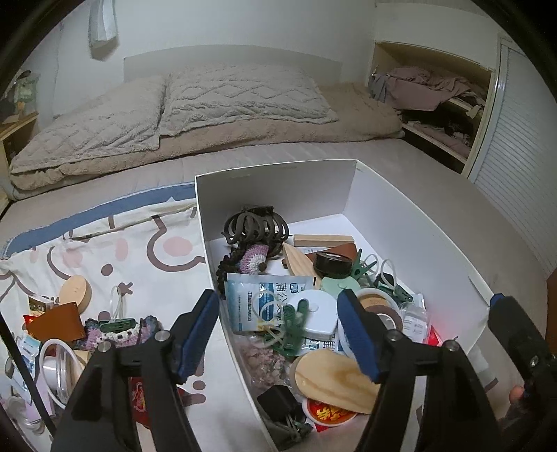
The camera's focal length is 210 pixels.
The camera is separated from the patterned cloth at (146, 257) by 277 millimetres.
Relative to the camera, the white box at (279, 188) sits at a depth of 304 millimetres.
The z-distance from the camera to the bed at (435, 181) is 623 millimetres.
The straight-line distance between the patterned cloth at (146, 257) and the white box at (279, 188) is 225 millimetres.
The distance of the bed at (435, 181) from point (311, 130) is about 511 millimetres.
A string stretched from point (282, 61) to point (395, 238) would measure 1035 millimetres.
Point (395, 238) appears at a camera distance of 283 millimetres.
